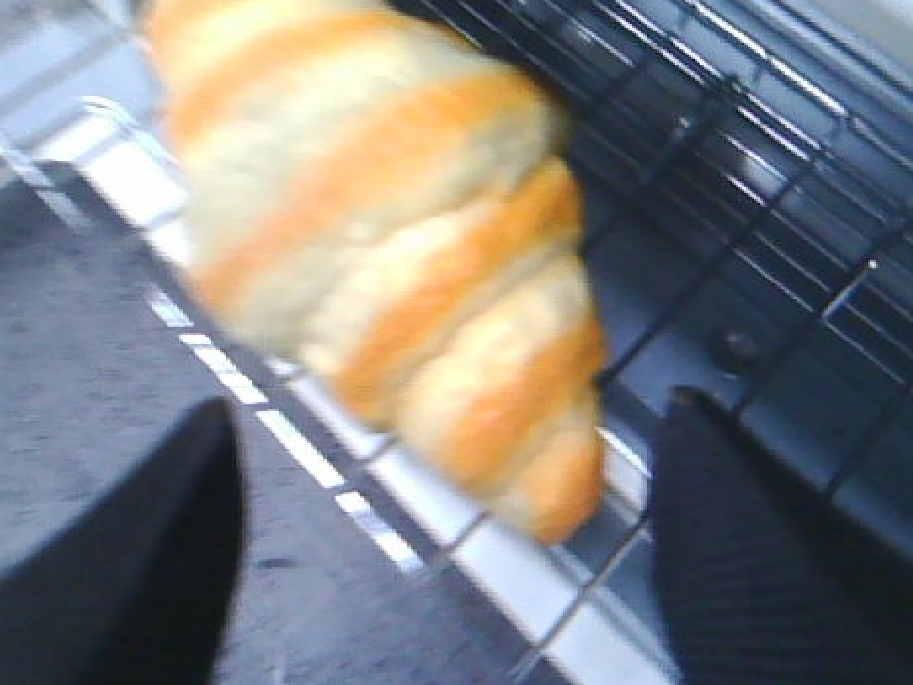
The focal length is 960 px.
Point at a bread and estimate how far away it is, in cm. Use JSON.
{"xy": [382, 217], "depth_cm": 17.1}
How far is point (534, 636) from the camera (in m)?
0.213
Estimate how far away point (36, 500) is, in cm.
24.8
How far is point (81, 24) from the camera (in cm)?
27.2
